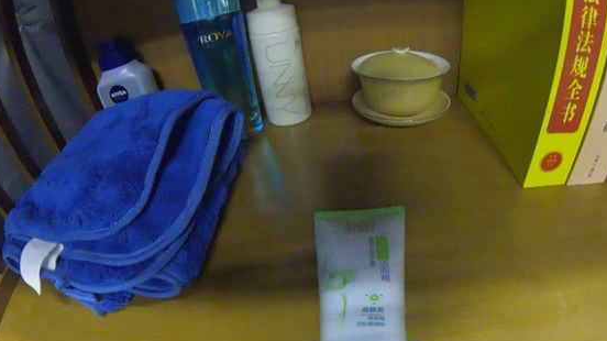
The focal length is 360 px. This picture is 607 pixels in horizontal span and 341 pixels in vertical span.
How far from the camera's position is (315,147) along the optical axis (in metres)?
0.316

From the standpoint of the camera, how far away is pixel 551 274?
0.531 feet

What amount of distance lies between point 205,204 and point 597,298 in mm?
244

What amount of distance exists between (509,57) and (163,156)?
250 mm

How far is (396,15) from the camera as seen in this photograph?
1.013 feet

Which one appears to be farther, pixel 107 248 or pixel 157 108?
pixel 157 108

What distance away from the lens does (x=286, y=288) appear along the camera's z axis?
0.191 meters

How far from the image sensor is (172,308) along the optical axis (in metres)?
0.191

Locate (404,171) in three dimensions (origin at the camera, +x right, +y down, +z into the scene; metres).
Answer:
(0.076, 0.000, 0.268)

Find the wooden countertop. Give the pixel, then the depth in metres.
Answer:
(531, 276), 0.164 metres

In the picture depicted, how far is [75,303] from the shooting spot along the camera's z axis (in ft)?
0.660

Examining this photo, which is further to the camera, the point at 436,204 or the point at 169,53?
the point at 169,53

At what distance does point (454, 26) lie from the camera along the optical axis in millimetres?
307

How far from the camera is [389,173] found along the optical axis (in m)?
0.268

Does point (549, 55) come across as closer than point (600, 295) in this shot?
No

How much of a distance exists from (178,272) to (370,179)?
15.4cm

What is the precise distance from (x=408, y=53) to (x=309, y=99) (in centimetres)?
11.8

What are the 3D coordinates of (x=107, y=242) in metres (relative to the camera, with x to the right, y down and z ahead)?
(-0.116, 0.042, 0.183)
